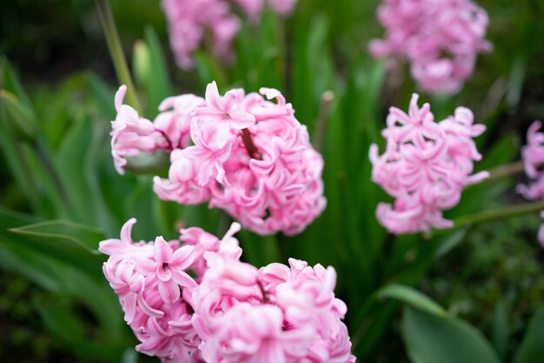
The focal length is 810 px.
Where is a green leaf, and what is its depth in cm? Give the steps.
Location: (64, 234)
Edges: (9, 228), (102, 239)
Span in the image = sqrt((102 - 9)^2 + (239 - 228)^2) = 94 px
Real span ≈ 6.5 cm
Depth = focal length * real span / span in the image = 810 * 6.5 / 94 = 56.0 cm
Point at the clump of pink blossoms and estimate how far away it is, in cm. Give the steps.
Location: (230, 157)
Edges: (117, 115), (322, 190)
Span in the image = sqrt((322 - 117)^2 + (190 - 115)^2) = 218 px
Real span ≈ 13.1 cm
Depth = focal length * real span / span in the image = 810 * 13.1 / 218 = 48.7 cm
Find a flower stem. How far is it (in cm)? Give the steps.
Location: (322, 119)
Edges: (316, 150), (328, 90)
Span in the image = sqrt((328 - 316)^2 + (150 - 90)^2) = 61 px
Real span ≈ 4.6 cm
Depth = focal length * real span / span in the image = 810 * 4.6 / 61 = 61.1 cm
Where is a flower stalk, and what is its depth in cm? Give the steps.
Location: (506, 171)
Edges: (482, 181), (524, 164)
Span in the image = sqrt((524 - 482)^2 + (181 - 164)^2) = 45 px
Real span ≈ 3.3 cm
Depth = focal length * real span / span in the image = 810 * 3.3 / 45 = 59.4 cm
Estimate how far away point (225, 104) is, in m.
0.451
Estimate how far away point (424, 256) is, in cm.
63.5
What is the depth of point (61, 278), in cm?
74.5
